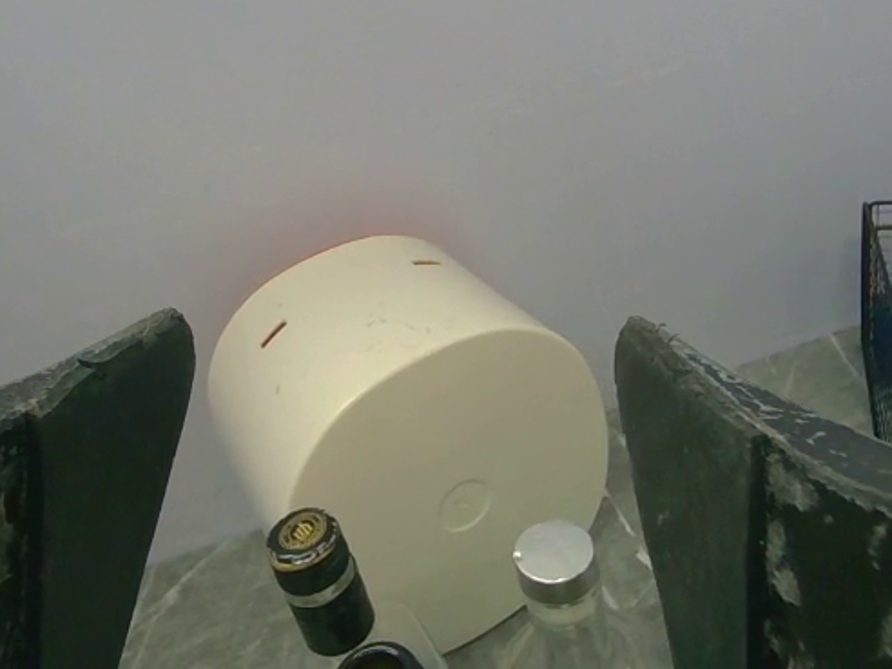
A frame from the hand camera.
how far ahead along the gripper direction is the silver cap at x=555, y=550
2 cm
Quick one: lateral offset from the jaws to the small black-capped bottle at x=319, y=582?
4 cm to the left
Determine the left-right offset of the silver cap at x=555, y=550 from the fingertips.
6 cm to the right
